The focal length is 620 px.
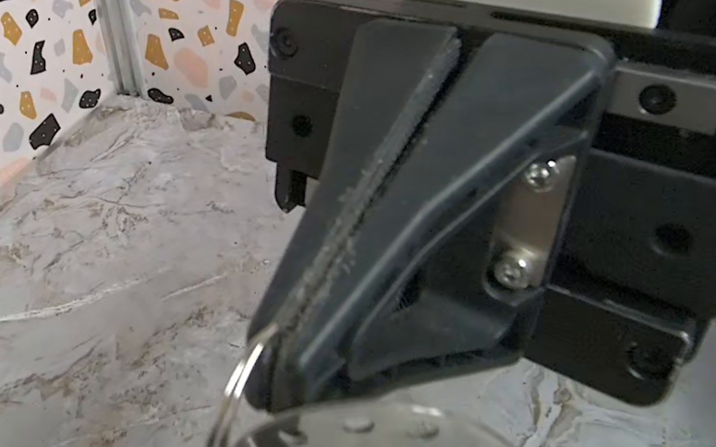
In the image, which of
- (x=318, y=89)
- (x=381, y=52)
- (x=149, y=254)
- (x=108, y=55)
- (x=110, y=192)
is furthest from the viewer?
(x=108, y=55)

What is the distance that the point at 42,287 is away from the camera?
564 millimetres

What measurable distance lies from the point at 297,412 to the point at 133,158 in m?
0.692

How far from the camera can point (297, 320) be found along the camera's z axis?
9.7 cm

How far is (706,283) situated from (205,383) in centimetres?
41.3

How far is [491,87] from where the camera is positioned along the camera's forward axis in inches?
4.99

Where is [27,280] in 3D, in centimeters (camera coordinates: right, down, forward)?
(-32.8, 6.0, 57.1)

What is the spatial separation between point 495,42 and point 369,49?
0.92 inches

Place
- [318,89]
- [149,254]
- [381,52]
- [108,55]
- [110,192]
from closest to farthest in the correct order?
[381,52] < [318,89] < [149,254] < [110,192] < [108,55]

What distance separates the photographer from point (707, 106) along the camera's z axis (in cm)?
14.4

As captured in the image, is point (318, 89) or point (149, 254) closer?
point (318, 89)

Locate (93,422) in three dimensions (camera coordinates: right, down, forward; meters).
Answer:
(-0.205, 0.149, 0.469)

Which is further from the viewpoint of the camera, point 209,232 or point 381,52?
point 209,232

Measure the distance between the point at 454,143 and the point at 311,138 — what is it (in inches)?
2.47

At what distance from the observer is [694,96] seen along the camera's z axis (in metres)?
0.144

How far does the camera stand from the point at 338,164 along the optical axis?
0.117 meters

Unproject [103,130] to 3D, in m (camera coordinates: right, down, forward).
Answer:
(-0.337, -0.112, 0.779)

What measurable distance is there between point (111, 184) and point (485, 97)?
644 mm

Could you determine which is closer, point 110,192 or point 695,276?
point 695,276

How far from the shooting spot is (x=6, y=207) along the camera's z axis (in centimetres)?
65.5

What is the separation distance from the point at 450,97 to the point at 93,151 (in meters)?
0.707

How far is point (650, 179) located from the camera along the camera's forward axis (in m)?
0.147

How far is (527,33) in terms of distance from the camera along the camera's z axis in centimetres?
13.6
